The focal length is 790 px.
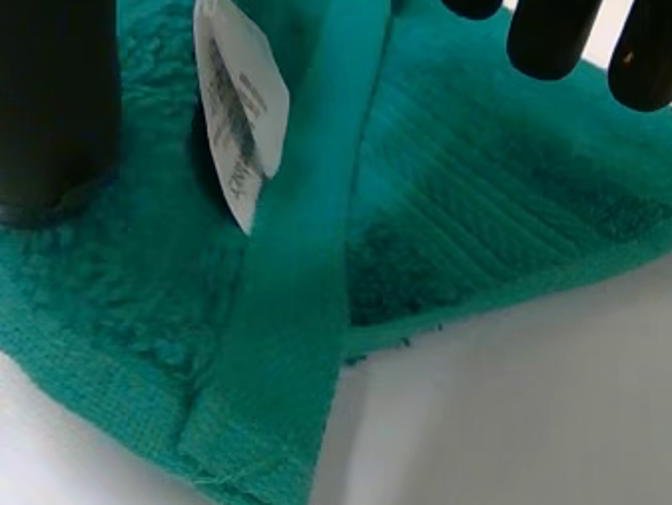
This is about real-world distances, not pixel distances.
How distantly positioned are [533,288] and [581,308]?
0.034 feet

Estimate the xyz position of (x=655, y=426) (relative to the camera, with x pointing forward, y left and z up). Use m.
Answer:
(0.135, -0.054, -0.029)

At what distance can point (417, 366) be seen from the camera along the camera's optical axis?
14.8 cm

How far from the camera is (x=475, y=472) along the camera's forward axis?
13.3 cm

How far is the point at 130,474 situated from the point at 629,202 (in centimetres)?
12.0

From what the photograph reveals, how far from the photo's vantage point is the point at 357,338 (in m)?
0.150

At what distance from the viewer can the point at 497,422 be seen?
0.456 feet

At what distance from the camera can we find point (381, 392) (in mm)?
144

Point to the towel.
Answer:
[543,186]

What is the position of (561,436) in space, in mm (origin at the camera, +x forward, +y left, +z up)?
(134, -38, -31)

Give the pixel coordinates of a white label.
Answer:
(238, 104)

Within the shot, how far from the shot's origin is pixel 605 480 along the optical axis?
5.05 inches

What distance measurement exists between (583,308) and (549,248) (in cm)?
1.7

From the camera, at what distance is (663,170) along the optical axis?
7.38 inches

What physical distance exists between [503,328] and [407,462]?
0.035 metres

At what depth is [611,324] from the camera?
15.4 centimetres
